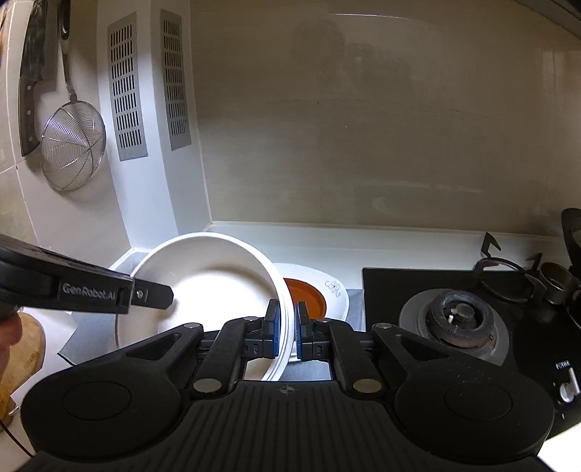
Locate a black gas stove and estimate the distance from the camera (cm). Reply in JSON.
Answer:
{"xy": [458, 320], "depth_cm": 33.9}

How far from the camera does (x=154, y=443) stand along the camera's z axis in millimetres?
35

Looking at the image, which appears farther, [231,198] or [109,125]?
[231,198]

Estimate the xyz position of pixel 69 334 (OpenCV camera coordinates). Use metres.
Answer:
(-0.422, 0.177, 0.379)

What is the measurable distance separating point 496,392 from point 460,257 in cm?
61.4

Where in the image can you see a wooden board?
[25, 349]

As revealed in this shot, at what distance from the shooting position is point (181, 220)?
531 mm

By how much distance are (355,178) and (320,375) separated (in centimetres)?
39.4

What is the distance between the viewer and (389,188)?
1.781 feet

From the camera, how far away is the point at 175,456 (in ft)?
0.108

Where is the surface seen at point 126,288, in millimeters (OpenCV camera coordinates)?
(-95, 27, 140)

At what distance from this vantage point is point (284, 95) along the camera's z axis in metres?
0.489

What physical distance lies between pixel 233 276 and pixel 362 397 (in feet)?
0.453

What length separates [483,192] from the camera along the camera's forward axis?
49.5cm

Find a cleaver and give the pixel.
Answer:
(33,80)

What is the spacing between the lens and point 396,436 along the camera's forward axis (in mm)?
38

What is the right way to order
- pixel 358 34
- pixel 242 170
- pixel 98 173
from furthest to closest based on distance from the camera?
pixel 242 170 → pixel 98 173 → pixel 358 34

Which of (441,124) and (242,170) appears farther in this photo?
(242,170)

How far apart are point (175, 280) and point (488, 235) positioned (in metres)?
0.648

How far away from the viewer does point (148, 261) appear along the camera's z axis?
163mm

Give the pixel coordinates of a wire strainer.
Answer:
(73, 149)
